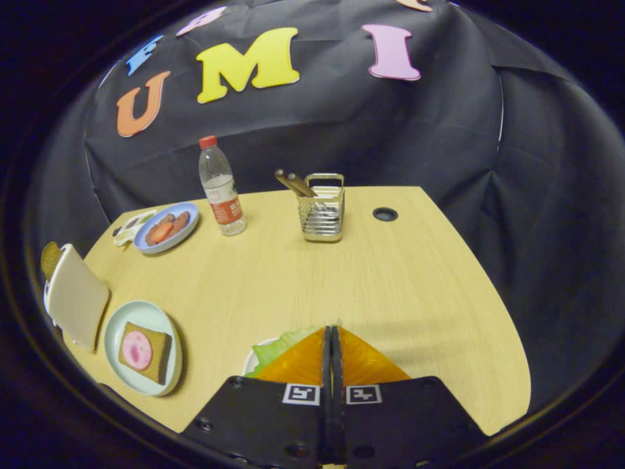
Identify whichever of the spot at [228, 221] and the spot at [313, 161] lies farther from the camera. -> The spot at [313, 161] sits farther back.
Roughly how far is the spot at [228, 221] from the spot at [293, 200] in the actual scene? -> My estimate is 200 mm.
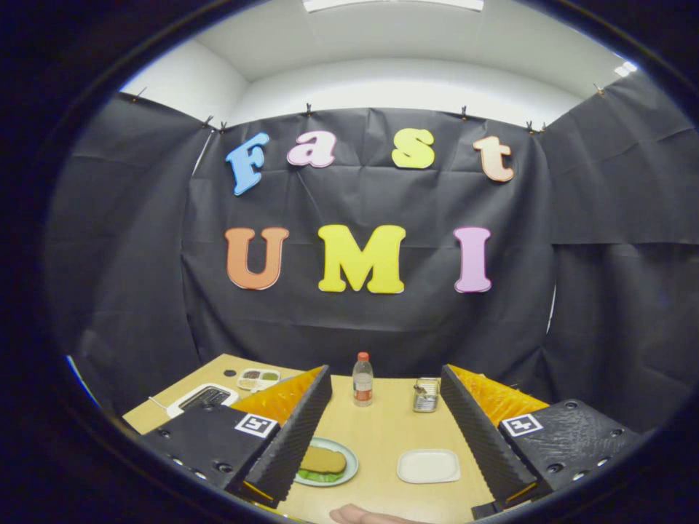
Identify whichever of the spot at [514, 354] and the table located at [383, 437] lies farther from the camera. -> The spot at [514, 354] sits farther back.
Roughly how far is the table located at [383, 437] from the spot at [531, 355] in the actual scene? -> My estimate is 826 mm.
